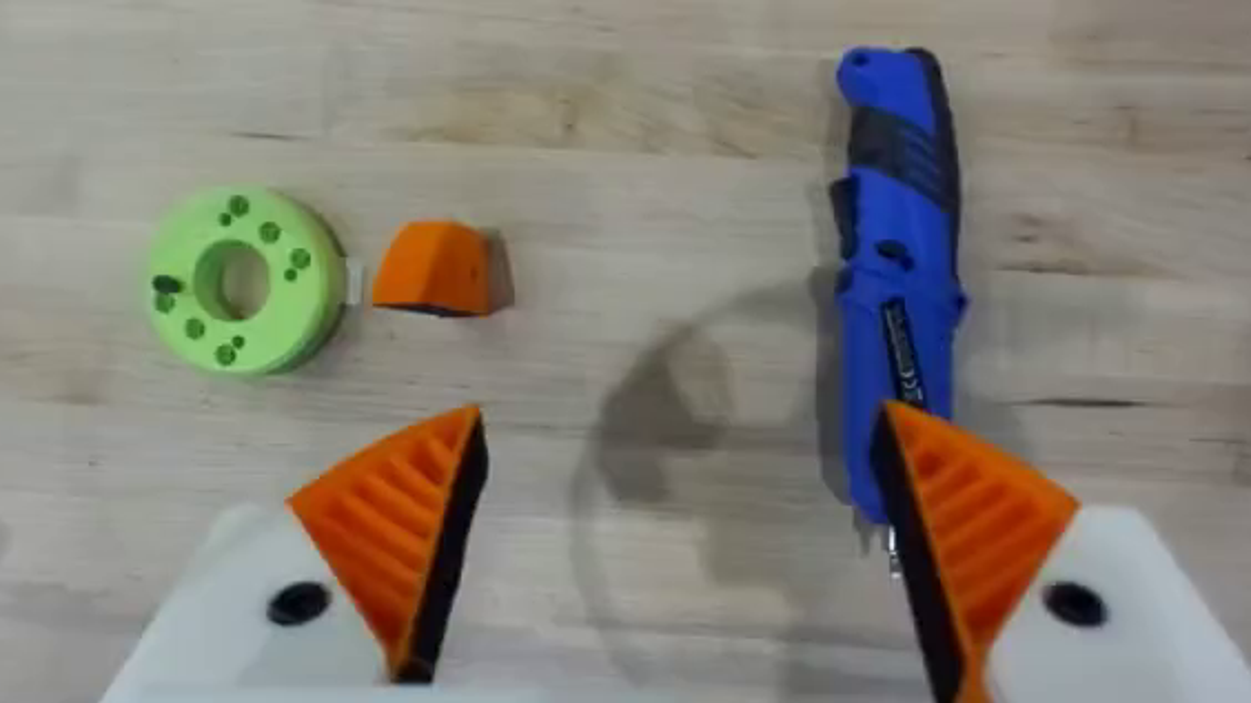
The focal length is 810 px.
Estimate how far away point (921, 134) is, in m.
0.338
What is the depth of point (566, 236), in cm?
38.6
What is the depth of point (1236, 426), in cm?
36.9
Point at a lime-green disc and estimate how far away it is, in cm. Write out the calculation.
Pixel: (229, 218)
Opposite edges: (246, 187), (246, 373)
Size in pixels = 373 - 187 = 186 px
Real size: about 8.6 cm
Depth = focal length * real size / size in pixels = 810 * 8.6 / 186 = 37.5 cm
